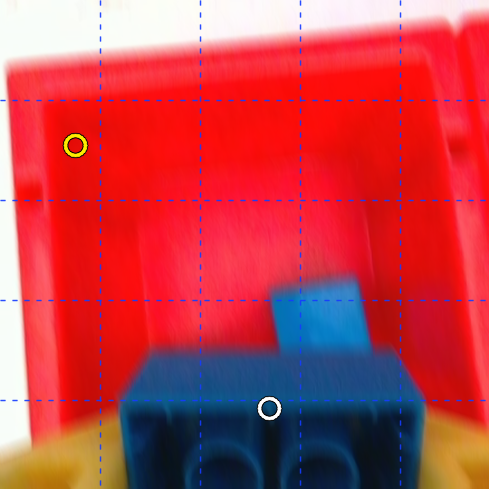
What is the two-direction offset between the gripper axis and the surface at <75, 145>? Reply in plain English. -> 6 cm to the left and 5 cm up to line up with the surface at <75, 145>.
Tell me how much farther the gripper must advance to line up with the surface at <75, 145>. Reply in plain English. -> I'd say 6 cm.
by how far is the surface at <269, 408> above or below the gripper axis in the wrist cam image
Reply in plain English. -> Around 2 cm up, I think.
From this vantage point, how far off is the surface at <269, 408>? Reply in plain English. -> Depth: 7 cm.
